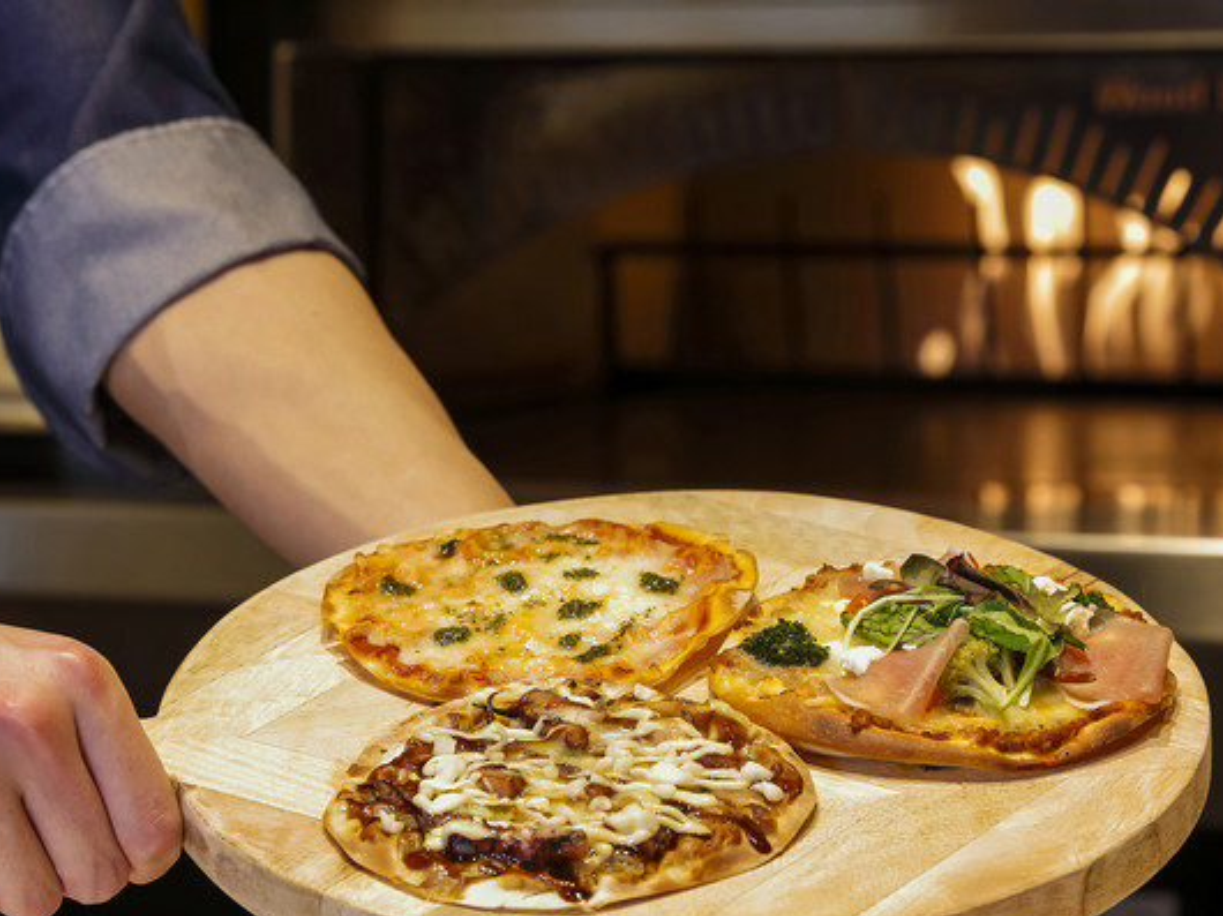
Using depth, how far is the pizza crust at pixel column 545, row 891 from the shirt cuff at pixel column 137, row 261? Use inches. ~17.3 inches
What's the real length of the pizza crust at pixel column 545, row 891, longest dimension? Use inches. Maybe 6.0 inches.
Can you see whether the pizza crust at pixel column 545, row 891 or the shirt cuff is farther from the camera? the shirt cuff
